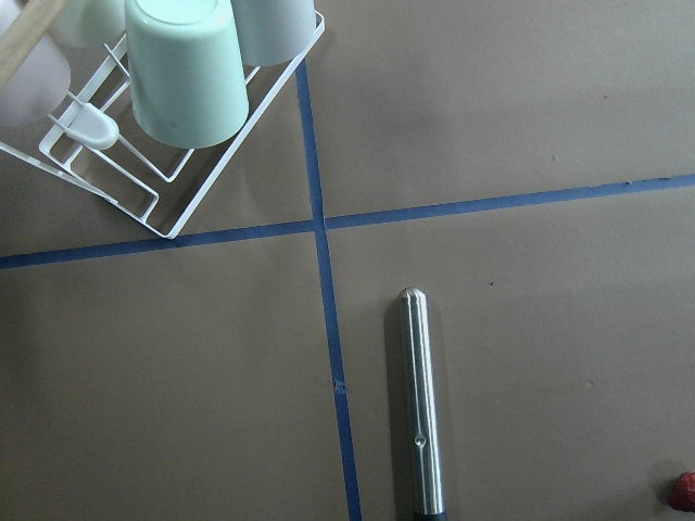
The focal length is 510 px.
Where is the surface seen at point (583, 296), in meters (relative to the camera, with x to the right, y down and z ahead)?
(0.196, 0.028, 0.420)

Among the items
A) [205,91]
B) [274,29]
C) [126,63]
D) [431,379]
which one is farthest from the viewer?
[126,63]

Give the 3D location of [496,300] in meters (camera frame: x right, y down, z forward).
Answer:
(0.123, 0.030, 0.418)

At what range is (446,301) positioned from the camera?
0.417 m

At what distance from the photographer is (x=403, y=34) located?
43.5cm

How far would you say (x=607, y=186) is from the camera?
0.428 metres

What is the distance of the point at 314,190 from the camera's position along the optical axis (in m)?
0.422

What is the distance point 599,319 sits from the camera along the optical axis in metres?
0.418

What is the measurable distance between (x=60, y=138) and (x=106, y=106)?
0.155 feet

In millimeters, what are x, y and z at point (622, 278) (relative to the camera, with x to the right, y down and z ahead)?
(230, 12, 422)

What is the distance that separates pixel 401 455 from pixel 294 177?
0.797ft

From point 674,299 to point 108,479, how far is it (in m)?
0.485

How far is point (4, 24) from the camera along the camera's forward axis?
0.879 feet

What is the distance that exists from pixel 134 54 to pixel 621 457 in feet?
1.502

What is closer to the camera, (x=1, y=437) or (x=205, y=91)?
(x=205, y=91)

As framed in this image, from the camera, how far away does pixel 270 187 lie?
421 mm

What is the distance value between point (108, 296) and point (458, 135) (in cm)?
32.0

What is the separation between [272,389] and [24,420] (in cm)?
19.8

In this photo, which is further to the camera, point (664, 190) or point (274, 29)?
point (664, 190)

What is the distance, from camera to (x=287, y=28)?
12.72 inches

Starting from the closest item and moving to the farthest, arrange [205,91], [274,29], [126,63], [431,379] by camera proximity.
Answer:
[205,91], [274,29], [431,379], [126,63]

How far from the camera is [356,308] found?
41.5 centimetres

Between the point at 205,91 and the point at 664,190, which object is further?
the point at 664,190
